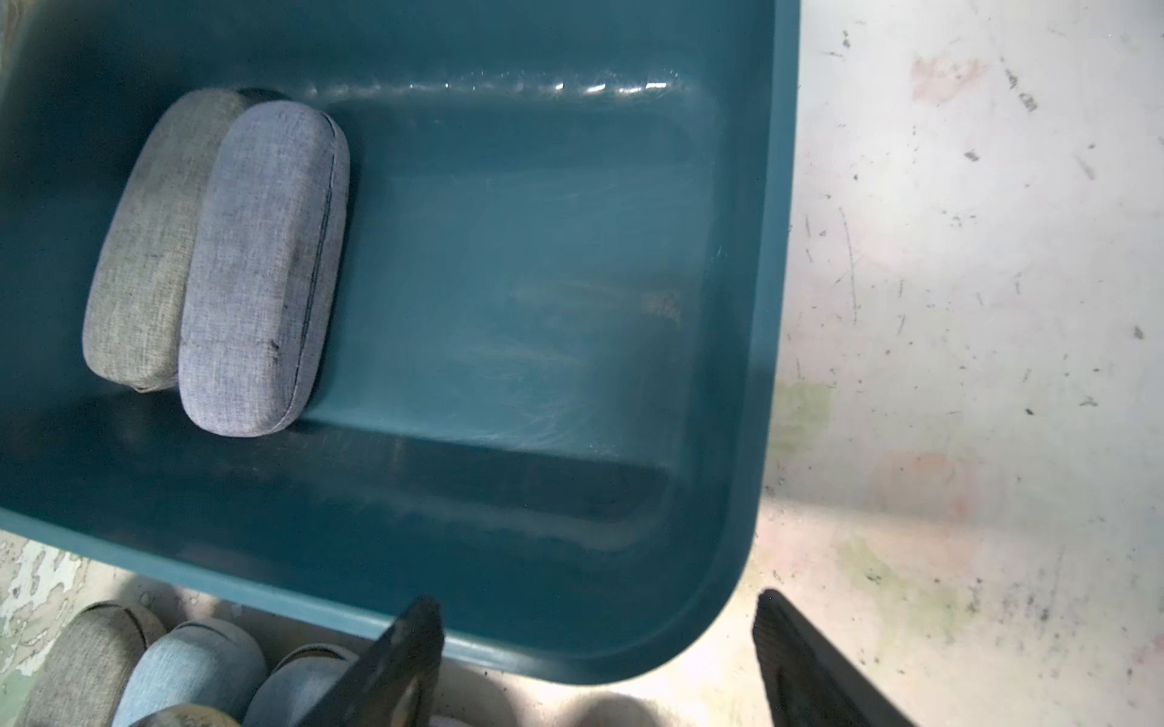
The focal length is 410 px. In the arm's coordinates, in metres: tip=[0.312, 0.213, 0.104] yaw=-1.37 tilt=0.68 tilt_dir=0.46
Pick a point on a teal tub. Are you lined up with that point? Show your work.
Teal tub: pixel (519, 460)
Where the gripper would land if lowered vertically: (624, 537)
Gap right in the picture: about -0.049 m
Gap up in the picture: about 0.028 m
Picture right, in the arm's axes = (cos(yaw), sin(yaw)) = (cos(-1.37), sin(-1.37)) = (0.199, -0.980)
Picture up, in the arm's axes = (-sin(yaw), cos(yaw)) = (0.980, 0.199)
Move = gap right * picture right + gap up * picture up = -0.049 * (0.199, -0.980) + 0.028 * (0.980, 0.199) = (0.018, 0.054) m
Goal = tip + move = (0.312, 0.213) + (0.018, 0.054) = (0.330, 0.267) m
Distance to move = sqrt(0.018^2 + 0.054^2) = 0.057 m
Lined up (within 0.02 m)? 0.057 >= 0.02, so no
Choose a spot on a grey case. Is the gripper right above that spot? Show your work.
Grey case: pixel (264, 266)
Where the gripper would land if lowered vertically: (624, 537)
Gap right in the picture: about -0.162 m
Gap up in the picture: about 0.111 m
Picture right, in the arm's axes = (cos(yaw), sin(yaw)) = (cos(-1.37), sin(-1.37)) = (0.199, -0.980)
Picture up, in the arm's axes = (-sin(yaw), cos(yaw)) = (0.980, 0.199)
Move = gap right * picture right + gap up * picture up = -0.162 * (0.199, -0.980) + 0.111 * (0.980, 0.199) = (0.077, 0.181) m
Goal = tip + move = (0.312, 0.213) + (0.077, 0.181) = (0.389, 0.394) m
Distance to move = sqrt(0.077^2 + 0.181^2) = 0.197 m
Lined up (within 0.02 m)? 0.197 >= 0.02, so no
